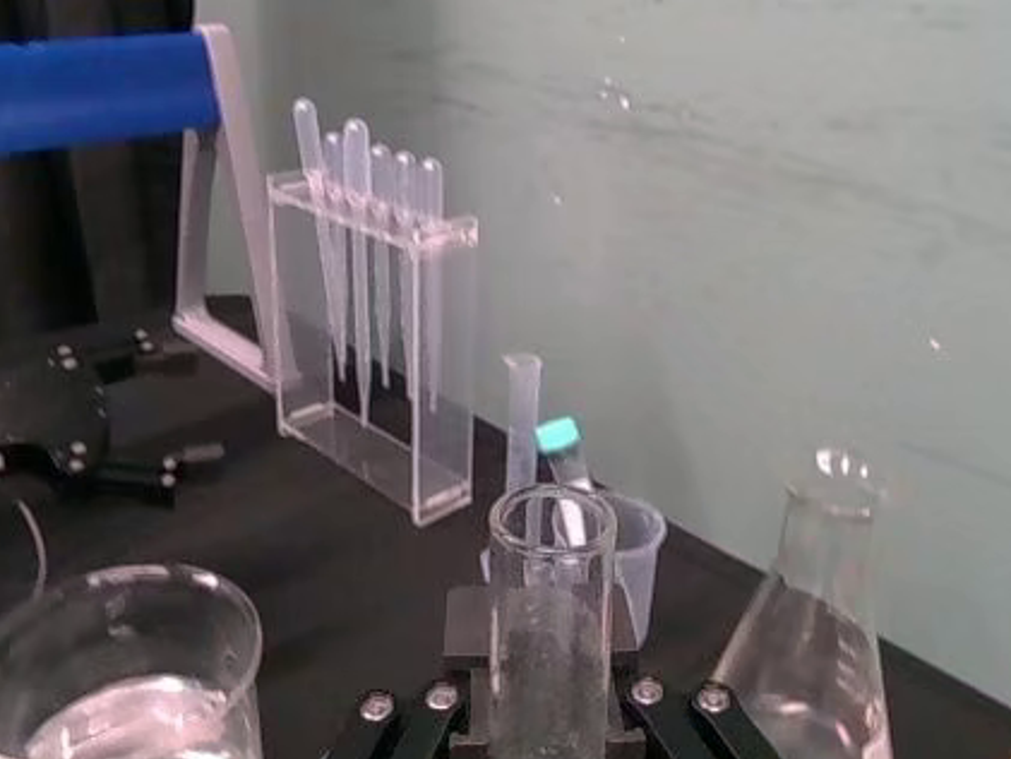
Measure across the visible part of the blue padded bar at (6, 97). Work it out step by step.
Actual span ≈ 7.1 cm
Edges: (3, 45), (10, 155)
Apparent span = √((10 − 3)² + (155 − 45)²) = 110 px
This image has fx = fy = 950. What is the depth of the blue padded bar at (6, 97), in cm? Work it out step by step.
Depth = focal length × actual span / apparent span = 950 × 7.1 / 110 = 61.3 cm
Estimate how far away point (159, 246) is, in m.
1.033
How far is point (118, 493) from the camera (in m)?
0.461
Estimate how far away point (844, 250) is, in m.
0.761
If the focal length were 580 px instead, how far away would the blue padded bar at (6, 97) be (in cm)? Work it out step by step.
Depth = focal length × actual span / apparent span = 580 × 7.1 / 110 = 37.4 cm
